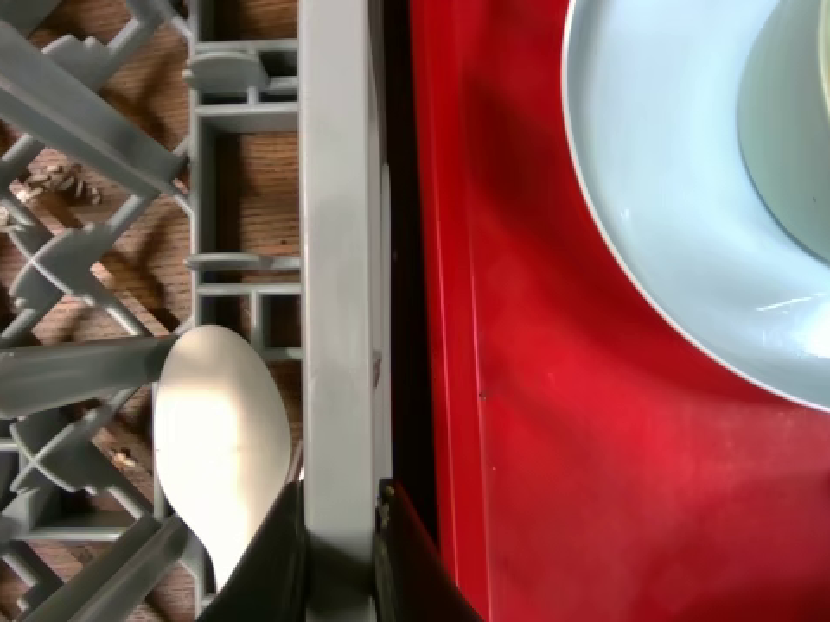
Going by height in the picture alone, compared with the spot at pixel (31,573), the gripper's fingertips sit higher.
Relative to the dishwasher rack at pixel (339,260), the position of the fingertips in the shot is lower.
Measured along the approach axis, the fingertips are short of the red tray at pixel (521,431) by 64 mm.
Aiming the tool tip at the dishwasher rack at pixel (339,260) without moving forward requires 0 mm to the left and 46 mm up.
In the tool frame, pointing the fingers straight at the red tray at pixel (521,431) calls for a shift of 52 mm to the right and 33 mm down.
